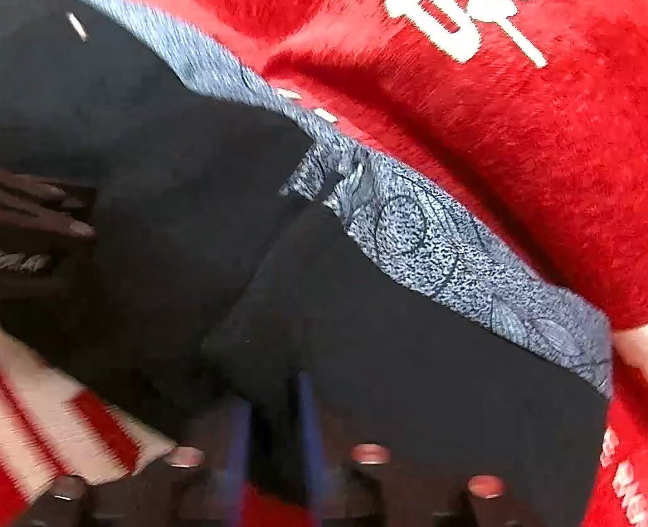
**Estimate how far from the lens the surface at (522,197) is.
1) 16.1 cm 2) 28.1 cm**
2)

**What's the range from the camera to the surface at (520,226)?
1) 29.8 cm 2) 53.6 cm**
1)

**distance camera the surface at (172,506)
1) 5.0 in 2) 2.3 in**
2)

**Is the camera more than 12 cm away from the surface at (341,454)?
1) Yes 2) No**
2)

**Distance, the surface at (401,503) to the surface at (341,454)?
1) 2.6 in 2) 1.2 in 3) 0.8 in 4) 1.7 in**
3)

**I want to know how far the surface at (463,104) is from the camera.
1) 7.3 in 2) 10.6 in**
2)

